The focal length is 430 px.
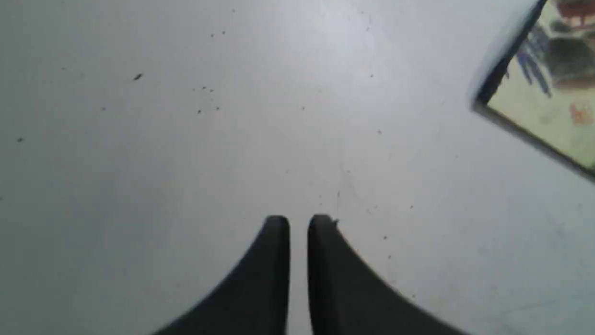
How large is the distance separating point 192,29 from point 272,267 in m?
0.152

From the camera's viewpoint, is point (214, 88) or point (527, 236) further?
point (527, 236)

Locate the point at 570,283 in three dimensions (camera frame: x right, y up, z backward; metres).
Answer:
(0.151, -0.064, -0.246)

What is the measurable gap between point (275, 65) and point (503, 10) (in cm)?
13.7

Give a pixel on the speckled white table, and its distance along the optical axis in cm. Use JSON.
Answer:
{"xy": [159, 120], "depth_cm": 20.0}

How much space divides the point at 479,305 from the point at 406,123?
103 mm

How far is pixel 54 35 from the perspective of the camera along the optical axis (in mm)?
191

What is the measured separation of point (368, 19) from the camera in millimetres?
225

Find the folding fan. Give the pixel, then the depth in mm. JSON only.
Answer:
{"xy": [562, 106], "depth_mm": 244}

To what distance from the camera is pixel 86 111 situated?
0.193 metres

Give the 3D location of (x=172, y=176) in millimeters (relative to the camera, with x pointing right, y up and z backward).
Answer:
(-58, -4, -201)

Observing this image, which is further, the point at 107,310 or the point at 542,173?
the point at 542,173

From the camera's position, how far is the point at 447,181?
0.232 m

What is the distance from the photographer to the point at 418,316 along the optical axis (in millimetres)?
70

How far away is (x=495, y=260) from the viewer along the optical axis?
0.237 meters

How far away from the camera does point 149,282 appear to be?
199 mm

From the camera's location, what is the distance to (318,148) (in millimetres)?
217

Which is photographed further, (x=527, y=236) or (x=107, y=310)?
(x=527, y=236)

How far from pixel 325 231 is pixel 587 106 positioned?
0.219 meters
